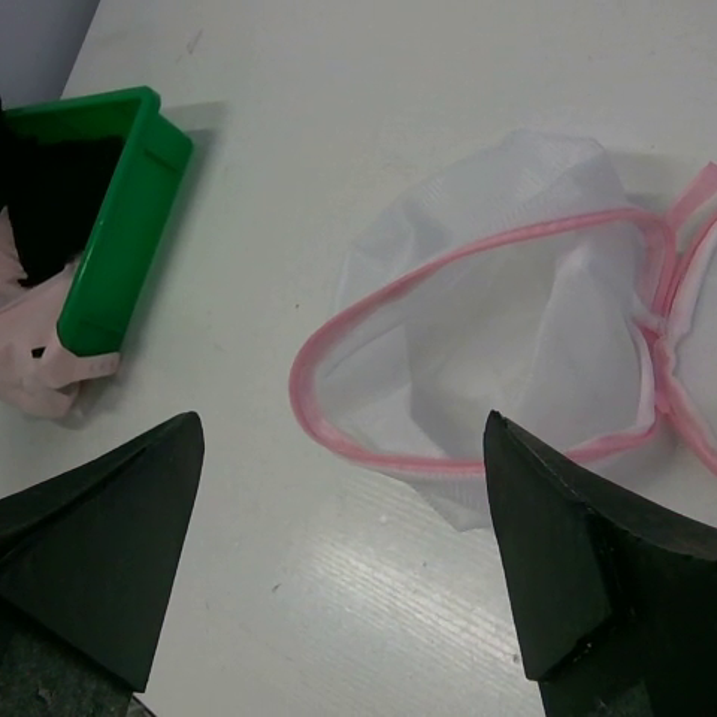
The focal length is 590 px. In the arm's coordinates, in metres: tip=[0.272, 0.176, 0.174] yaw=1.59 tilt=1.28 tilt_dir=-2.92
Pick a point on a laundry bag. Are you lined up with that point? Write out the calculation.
Laundry bag: at (499, 299)
Going straight down, the gripper lands at: (549, 493)
Error right in the image ≈ -0.016 m
Error up in the image ≈ 0.104 m
Image right, in the arm's axes = (cos(yaw), sin(yaw)) = (cos(1.59), sin(1.59)) = (-0.019, 1.000)
Image up, in the arm's axes = (-sin(yaw), cos(yaw)) = (-1.000, -0.019)
Move = error right × image right + error up × image up = -0.016 × (-0.019, 1.000) + 0.104 × (-1.000, -0.019) = (-0.104, -0.018) m
Goal = tip + move = (0.272, 0.176) + (-0.104, -0.018) = (0.168, 0.158) m
Length of the move = √((-0.104)² + (-0.018)²) = 0.106 m
Lined up (within 0.02 m)? 0.106 ≥ 0.02, so no
